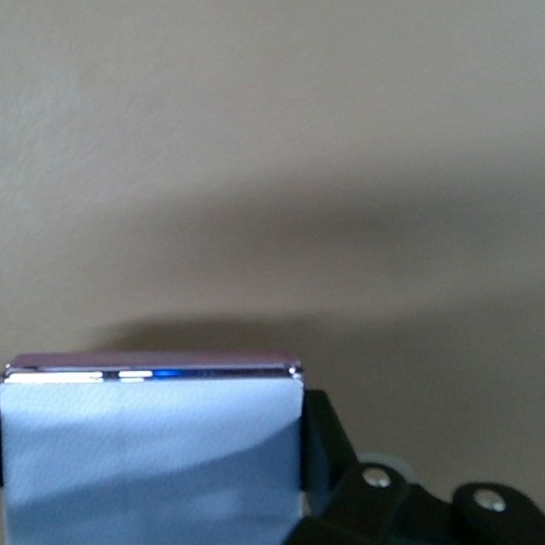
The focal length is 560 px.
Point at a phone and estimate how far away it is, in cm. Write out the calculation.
Location: (134, 449)
Endpoints: (3, 450), (299, 450)
Apparent span = 299 - 3 = 296 px
Actual span ~ 7.3 cm
Distance from the camera = focal length * actual span / apparent span = 560 * 7.3 / 296 = 13.8 cm
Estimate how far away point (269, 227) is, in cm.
19.6
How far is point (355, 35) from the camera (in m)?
0.191
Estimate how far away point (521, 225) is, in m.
0.193
